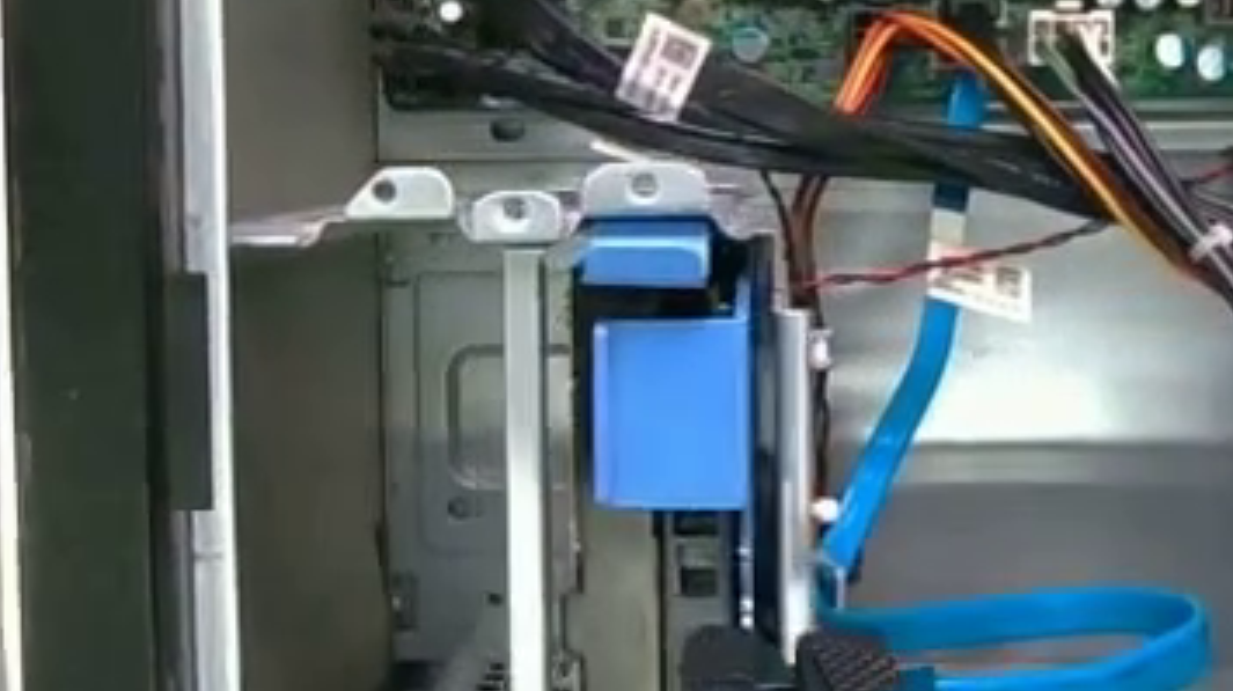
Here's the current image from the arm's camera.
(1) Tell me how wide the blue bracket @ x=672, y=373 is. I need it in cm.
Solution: A grasp on the blue bracket @ x=672, y=373 requires a jaw opening of about 2.2 cm.
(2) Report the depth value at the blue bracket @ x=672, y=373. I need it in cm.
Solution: The blue bracket @ x=672, y=373 lies at roughly 19.0 cm from the camera.
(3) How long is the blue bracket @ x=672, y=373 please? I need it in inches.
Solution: The length of the blue bracket @ x=672, y=373 is about 1.6 in.
